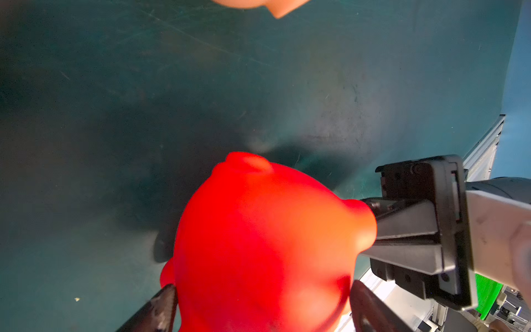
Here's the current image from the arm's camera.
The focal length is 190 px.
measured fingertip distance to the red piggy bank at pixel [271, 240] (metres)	0.027
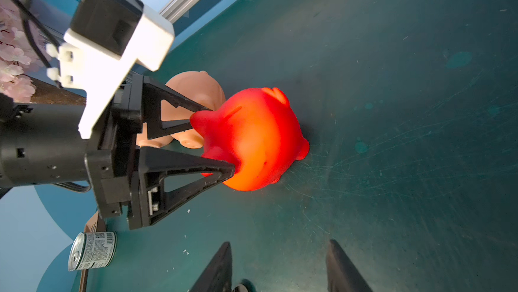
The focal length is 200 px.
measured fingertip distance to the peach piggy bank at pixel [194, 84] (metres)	0.283
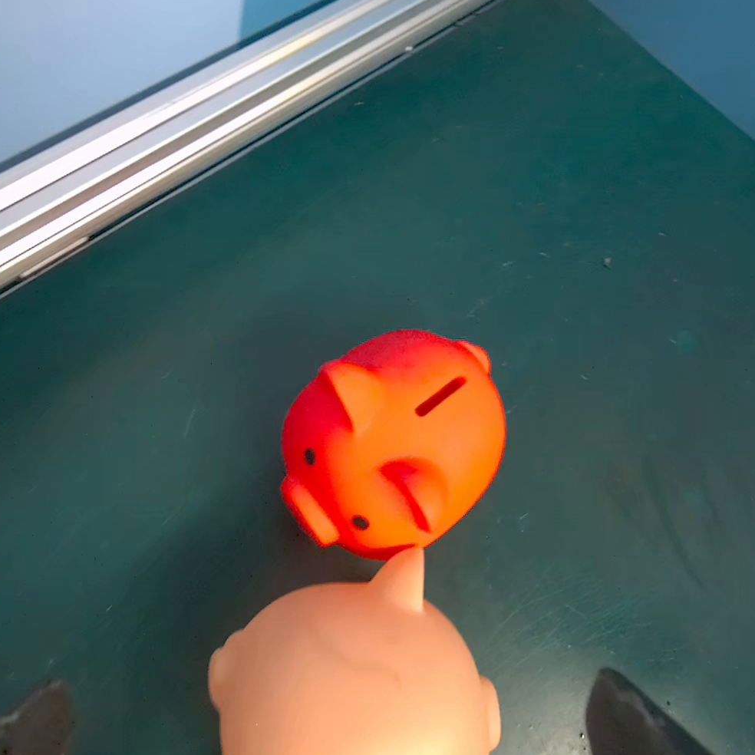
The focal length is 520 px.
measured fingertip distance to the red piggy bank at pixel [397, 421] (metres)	0.132
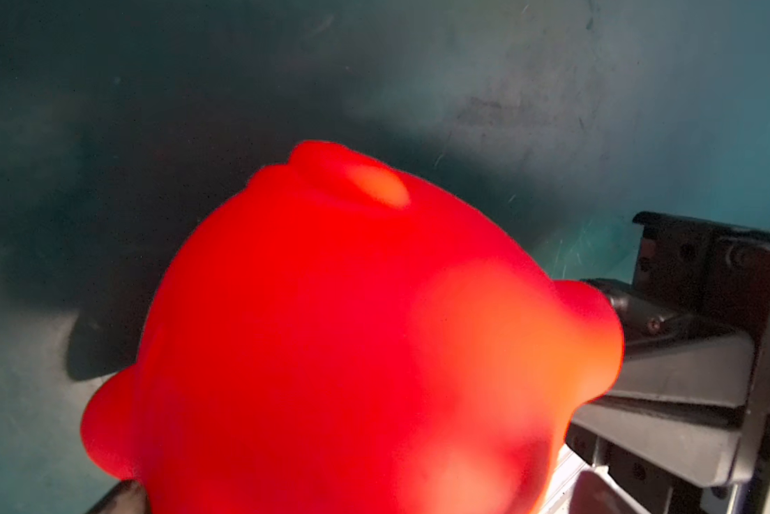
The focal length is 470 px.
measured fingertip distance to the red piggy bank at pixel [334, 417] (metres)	0.017
